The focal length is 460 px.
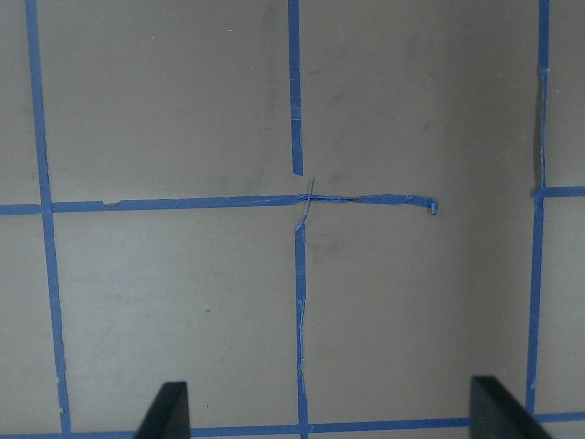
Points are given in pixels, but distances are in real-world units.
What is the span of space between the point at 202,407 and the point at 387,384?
0.631ft

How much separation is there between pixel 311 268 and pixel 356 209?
74 mm

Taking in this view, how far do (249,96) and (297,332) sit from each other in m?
0.238

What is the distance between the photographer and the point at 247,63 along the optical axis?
43.5 centimetres

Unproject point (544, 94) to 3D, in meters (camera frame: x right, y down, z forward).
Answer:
(0.242, -0.120, 0.444)

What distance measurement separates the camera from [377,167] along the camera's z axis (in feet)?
1.476

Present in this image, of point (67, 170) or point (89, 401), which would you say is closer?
point (67, 170)

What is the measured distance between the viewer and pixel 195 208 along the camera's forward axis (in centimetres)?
45.1

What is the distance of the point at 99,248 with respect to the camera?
454 millimetres

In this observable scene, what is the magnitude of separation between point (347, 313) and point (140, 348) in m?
0.213

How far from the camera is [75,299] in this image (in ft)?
1.508

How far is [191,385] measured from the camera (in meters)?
0.474

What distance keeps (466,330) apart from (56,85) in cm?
46.8

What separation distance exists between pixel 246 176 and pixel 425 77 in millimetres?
194

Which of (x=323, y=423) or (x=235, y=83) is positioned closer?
(x=235, y=83)

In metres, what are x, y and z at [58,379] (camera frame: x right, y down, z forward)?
(-0.239, 0.163, 0.469)

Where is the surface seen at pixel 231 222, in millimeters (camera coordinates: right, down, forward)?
(-60, 3, 453)

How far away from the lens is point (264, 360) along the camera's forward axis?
47.2cm

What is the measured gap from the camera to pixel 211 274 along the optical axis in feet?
1.508

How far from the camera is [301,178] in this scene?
45.0cm

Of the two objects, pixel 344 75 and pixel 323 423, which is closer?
pixel 344 75
